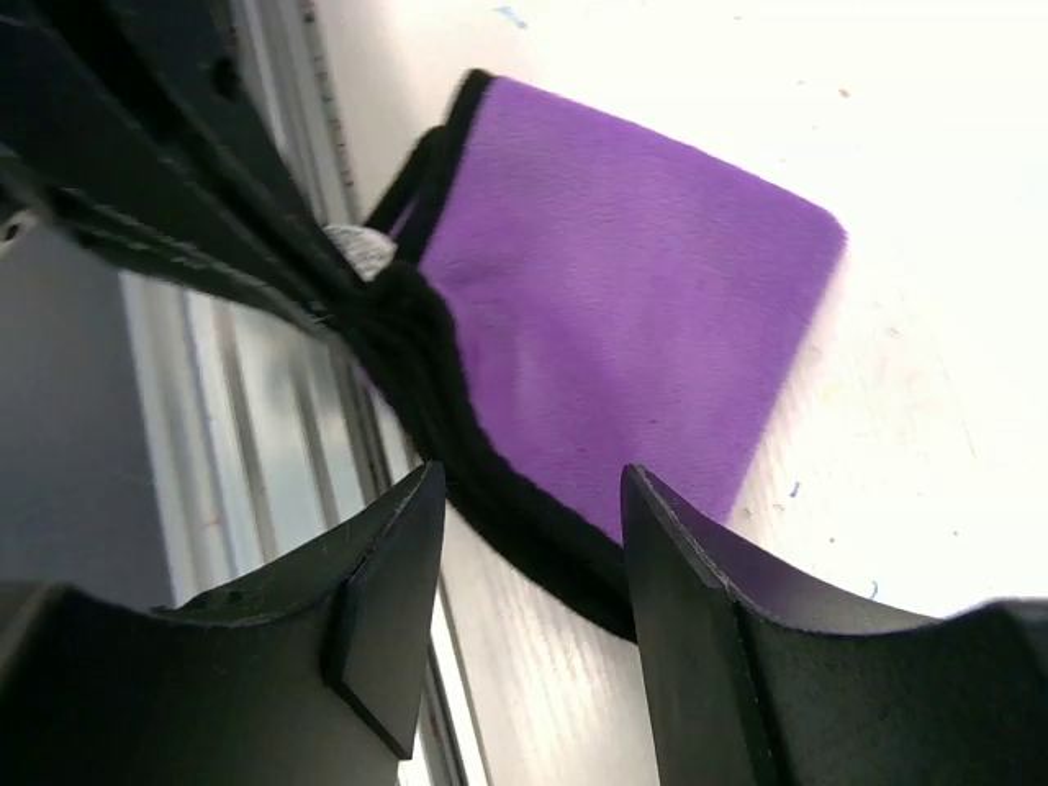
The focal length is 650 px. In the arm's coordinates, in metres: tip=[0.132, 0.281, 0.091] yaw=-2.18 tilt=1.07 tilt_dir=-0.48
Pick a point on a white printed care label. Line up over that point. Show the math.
White printed care label: pixel (365, 246)
Going straight down, the gripper lands at: (572, 491)
Error right in the image ≈ -0.059 m
Error up in the image ≈ 0.074 m
Image right, in the arm's axes = (cos(yaw), sin(yaw)) = (cos(-2.18), sin(-2.18)) = (-0.572, -0.820)
Image up, in the arm's axes = (-sin(yaw), cos(yaw)) = (0.820, -0.572)
Move = error right * image right + error up * image up = -0.059 * (-0.572, -0.820) + 0.074 * (0.820, -0.572) = (0.094, 0.006) m
Goal = tip + move = (0.132, 0.281) + (0.094, 0.006) = (0.226, 0.287) m
Distance to move = sqrt(0.094^2 + 0.006^2) = 0.094 m
Lined up before the move (within 0.02 m)? 0.094 >= 0.02, so no
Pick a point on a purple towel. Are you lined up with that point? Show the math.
Purple towel: pixel (631, 285)
Going straight down, the gripper lands at: (572, 491)
Error right in the image ≈ 0.020 m
Error up in the image ≈ 0.068 m
Image right, in the arm's axes = (cos(yaw), sin(yaw)) = (cos(-2.18), sin(-2.18)) = (-0.572, -0.820)
Image up, in the arm's axes = (-sin(yaw), cos(yaw)) = (0.820, -0.572)
Move = error right * image right + error up * image up = 0.020 * (-0.572, -0.820) + 0.068 * (0.820, -0.572) = (0.044, -0.055) m
Goal = tip + move = (0.132, 0.281) + (0.044, -0.055) = (0.176, 0.226) m
Distance to move = sqrt(0.044^2 + (-0.055)^2) = 0.070 m
Lined up (within 0.02 m)? 0.070 >= 0.02, so no
